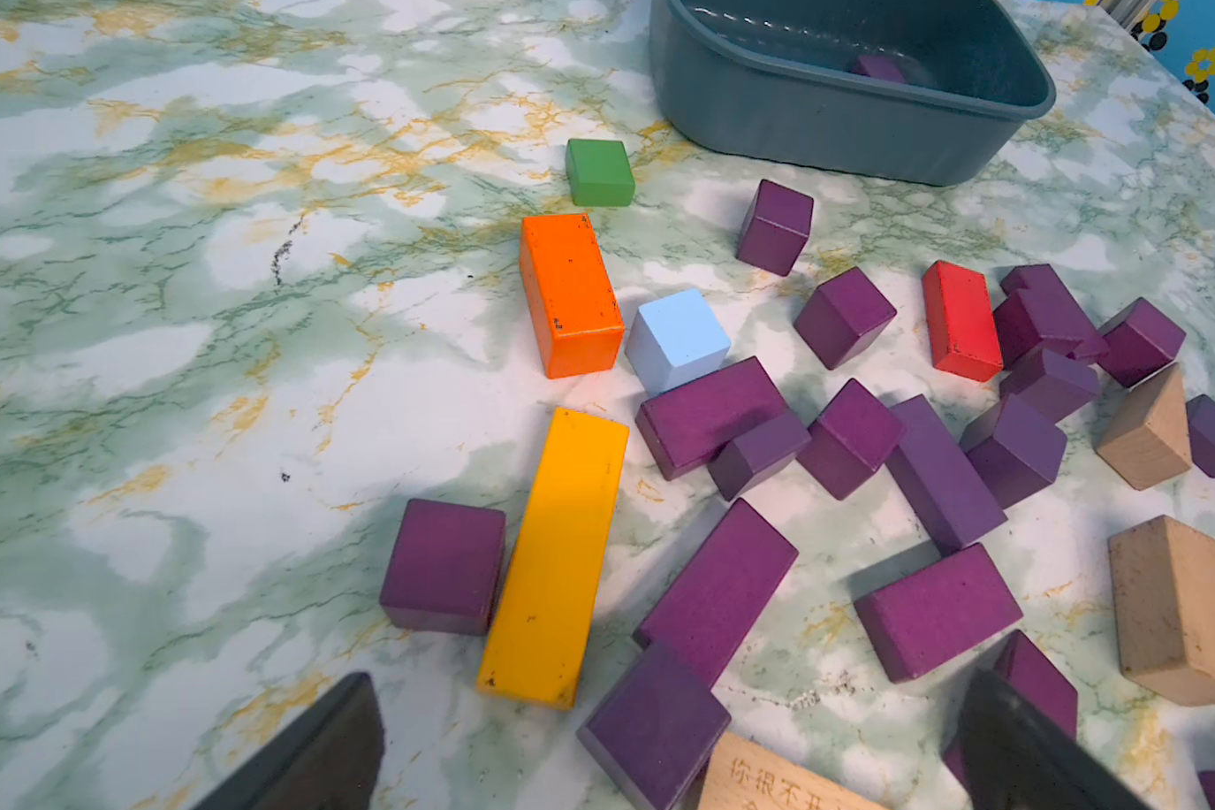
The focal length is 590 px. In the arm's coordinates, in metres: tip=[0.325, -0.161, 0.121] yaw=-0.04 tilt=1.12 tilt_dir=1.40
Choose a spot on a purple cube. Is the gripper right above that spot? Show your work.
Purple cube: pixel (710, 607)
Where the gripper would land: (570, 761)
Error right in the image ≈ 0.041 m
Error up in the image ≈ 0.041 m
Image right, in the arm's axes = (cos(yaw), sin(yaw)) = (cos(-0.04), sin(-0.04)) = (0.999, -0.040)
Image up, in the arm's axes = (-sin(yaw), cos(yaw)) = (0.040, 0.999)
Move = error right * image right + error up * image up = 0.041 * (0.999, -0.040) + 0.041 * (0.040, 0.999) = (0.043, 0.039) m
New position = tip + move = (0.325, -0.161) + (0.043, 0.039) = (0.368, -0.122) m
Distance to move = sqrt(0.043^2 + 0.039^2) = 0.058 m
Lined up (within 0.02 m)? 0.058 >= 0.02, so no
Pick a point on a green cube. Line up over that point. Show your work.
Green cube: pixel (597, 164)
Where the gripper would land: (570, 761)
Error right in the image ≈ -0.010 m (measured in the arm's xy plane; from this camera angle, the point appears right of the landing spot)
Error up in the image ≈ 0.238 m
Image right, in the arm's axes = (cos(yaw), sin(yaw)) = (cos(-0.04), sin(-0.04)) = (0.999, -0.040)
Image up, in the arm's axes = (-sin(yaw), cos(yaw)) = (0.040, 0.999)
Move = error right * image right + error up * image up = -0.010 * (0.999, -0.040) + 0.238 * (0.040, 0.999) = (0.000, 0.238) m
New position = tip + move = (0.325, -0.161) + (0.000, 0.238) = (0.325, 0.077) m
Distance to move = sqrt(0.000^2 + 0.238^2) = 0.238 m
Lined up to begin with (within 0.02 m)? 0.238 >= 0.02, so no
